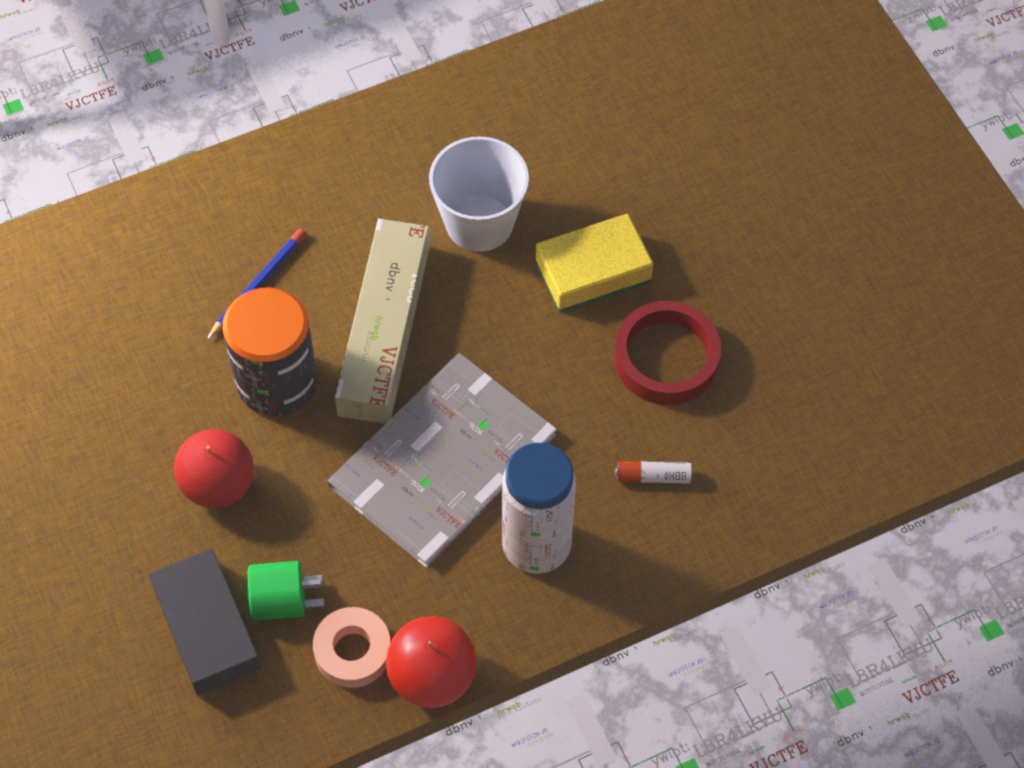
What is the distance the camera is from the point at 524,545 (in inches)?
67.82

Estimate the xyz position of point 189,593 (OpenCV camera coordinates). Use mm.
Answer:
(-273, 177, 1733)

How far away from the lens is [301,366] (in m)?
1.79

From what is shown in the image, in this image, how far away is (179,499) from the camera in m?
1.81

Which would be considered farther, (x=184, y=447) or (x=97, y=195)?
(x=97, y=195)

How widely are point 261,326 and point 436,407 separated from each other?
0.18 m

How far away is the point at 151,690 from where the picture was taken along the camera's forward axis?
67.85 inches

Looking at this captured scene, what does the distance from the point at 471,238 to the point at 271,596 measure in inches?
15.64

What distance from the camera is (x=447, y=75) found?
202.9 cm

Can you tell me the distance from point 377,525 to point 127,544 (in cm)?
21.8

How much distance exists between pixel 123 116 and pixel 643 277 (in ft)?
4.56

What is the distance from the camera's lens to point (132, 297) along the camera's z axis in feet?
6.25

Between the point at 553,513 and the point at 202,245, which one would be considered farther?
the point at 202,245

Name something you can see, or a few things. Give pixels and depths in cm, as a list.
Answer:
- can [271, 351]: 175.3 cm

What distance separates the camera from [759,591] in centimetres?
270.3

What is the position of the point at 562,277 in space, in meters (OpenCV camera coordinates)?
(0.046, -0.098, 1.879)

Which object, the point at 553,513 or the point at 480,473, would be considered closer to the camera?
the point at 553,513

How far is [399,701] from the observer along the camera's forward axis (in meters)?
1.72
